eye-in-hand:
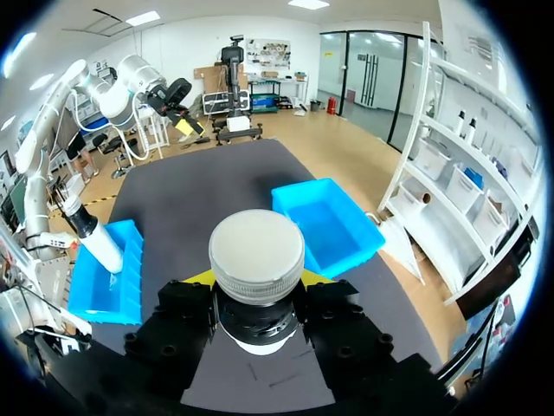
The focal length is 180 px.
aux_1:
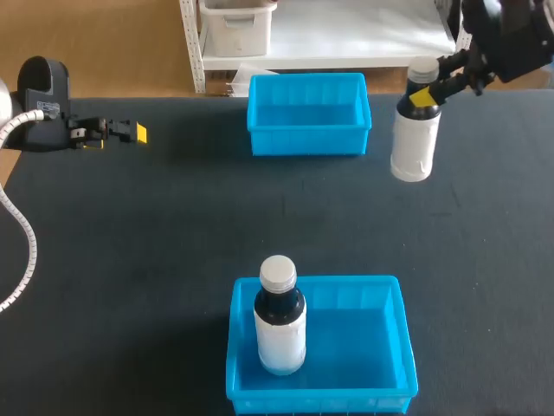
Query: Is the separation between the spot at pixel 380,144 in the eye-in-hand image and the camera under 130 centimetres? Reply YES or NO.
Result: NO
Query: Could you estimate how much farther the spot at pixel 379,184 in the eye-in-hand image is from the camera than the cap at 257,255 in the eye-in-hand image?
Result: ~174 centimetres
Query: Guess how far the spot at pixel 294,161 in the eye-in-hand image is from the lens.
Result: ~66 centimetres
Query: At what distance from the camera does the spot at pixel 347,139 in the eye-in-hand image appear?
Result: ~267 centimetres
